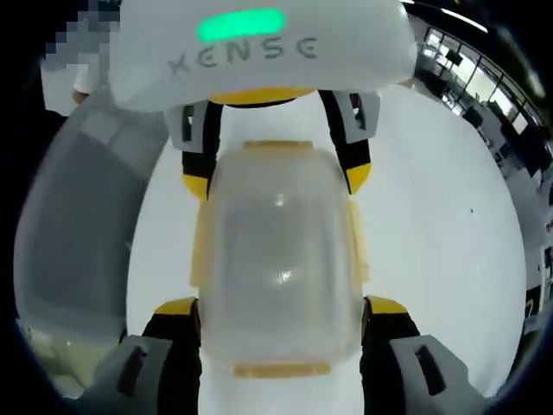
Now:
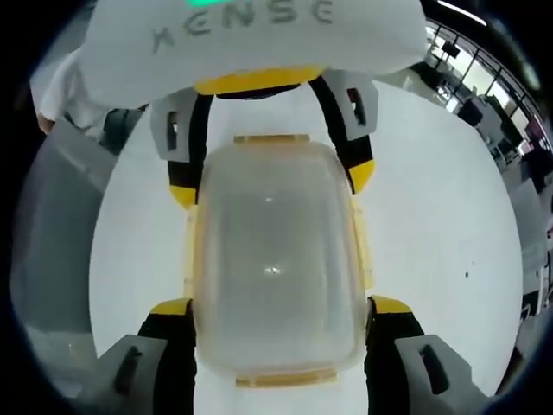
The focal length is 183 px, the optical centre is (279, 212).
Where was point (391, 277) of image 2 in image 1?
[419, 190]
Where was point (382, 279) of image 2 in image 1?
[413, 190]
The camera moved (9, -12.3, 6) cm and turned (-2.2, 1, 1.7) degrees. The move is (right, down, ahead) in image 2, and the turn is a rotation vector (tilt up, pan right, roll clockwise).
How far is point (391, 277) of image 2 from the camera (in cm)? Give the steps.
Same point in image 1: (419, 190)
Lens distortion: too large to triangulate
Depth by eye ~ 16.8 cm
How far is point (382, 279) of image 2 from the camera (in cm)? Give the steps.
Same point in image 1: (413, 190)
Lens distortion: too large to triangulate
Depth by eye ~ 16.7 cm
